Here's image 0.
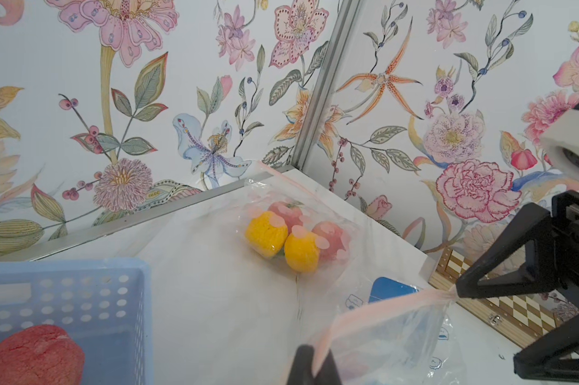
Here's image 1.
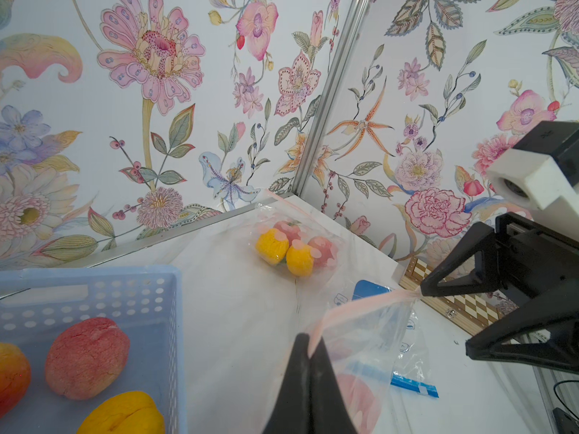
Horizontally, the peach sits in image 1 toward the left.
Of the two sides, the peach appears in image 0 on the left.
